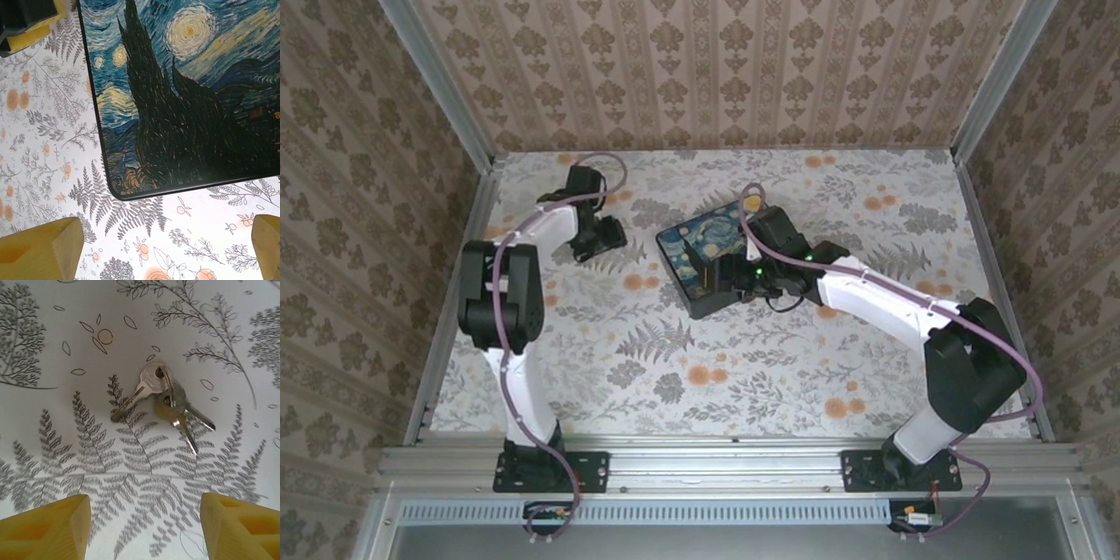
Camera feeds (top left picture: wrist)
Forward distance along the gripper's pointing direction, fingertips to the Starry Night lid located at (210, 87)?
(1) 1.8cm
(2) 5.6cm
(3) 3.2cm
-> (2)
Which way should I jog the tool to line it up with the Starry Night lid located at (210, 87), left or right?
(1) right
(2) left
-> (1)
